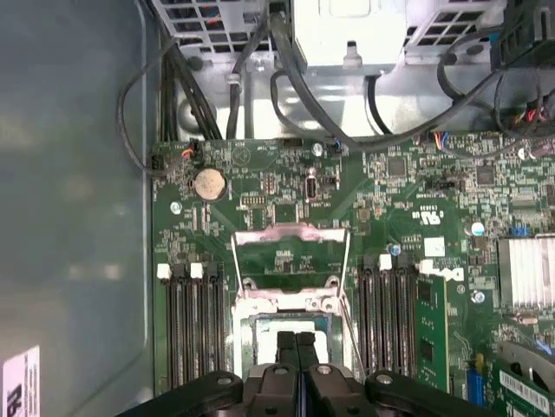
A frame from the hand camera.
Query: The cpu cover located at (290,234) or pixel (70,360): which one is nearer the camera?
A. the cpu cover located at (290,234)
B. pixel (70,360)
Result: B
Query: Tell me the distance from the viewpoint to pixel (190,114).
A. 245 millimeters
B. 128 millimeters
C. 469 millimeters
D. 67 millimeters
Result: A
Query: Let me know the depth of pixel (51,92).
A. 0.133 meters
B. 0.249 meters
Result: A
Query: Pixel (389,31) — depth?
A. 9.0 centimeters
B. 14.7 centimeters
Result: B
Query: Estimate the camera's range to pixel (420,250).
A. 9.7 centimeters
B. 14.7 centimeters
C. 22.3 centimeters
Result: C
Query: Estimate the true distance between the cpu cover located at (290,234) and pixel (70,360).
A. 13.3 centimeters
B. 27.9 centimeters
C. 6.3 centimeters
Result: A
